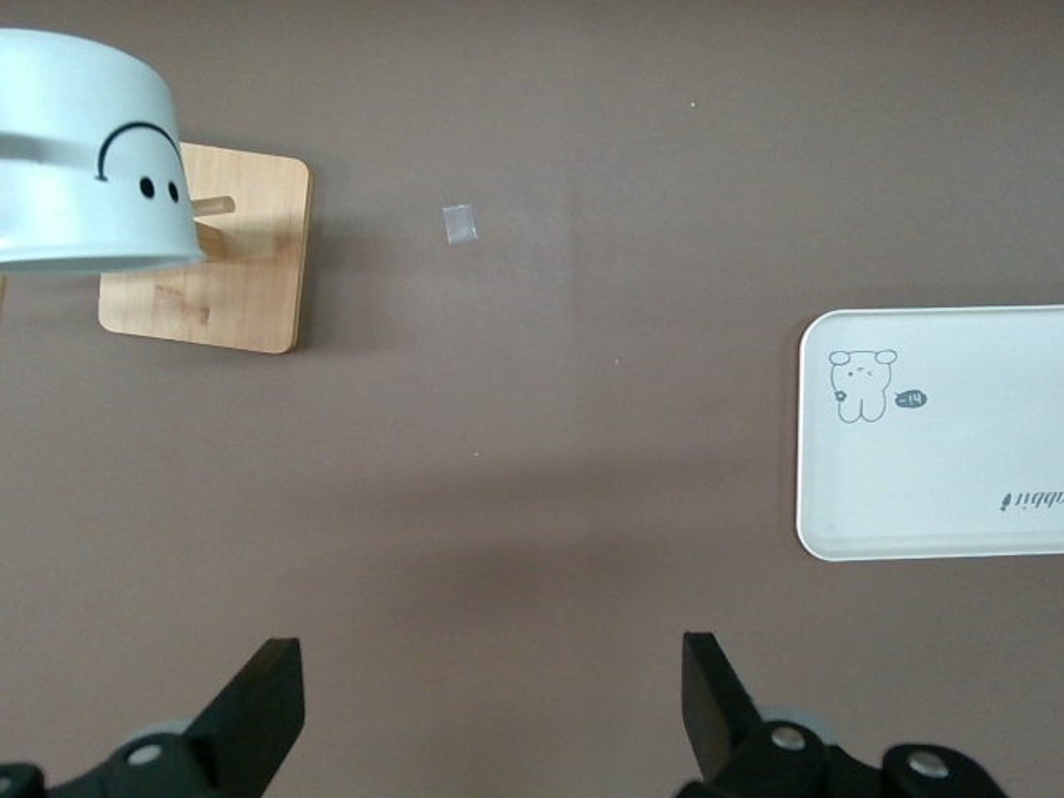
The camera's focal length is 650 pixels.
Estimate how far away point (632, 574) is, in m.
0.569
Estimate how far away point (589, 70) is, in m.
0.523
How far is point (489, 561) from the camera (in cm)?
56.5
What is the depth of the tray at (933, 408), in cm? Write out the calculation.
True size ≈ 21.8 cm
Edges: (930, 310), (930, 556)
Apparent size = 556 - 310 = 246 px
Distance from the camera = focal length × true size / apparent size = 650 × 21.8 / 246 = 57.6 cm
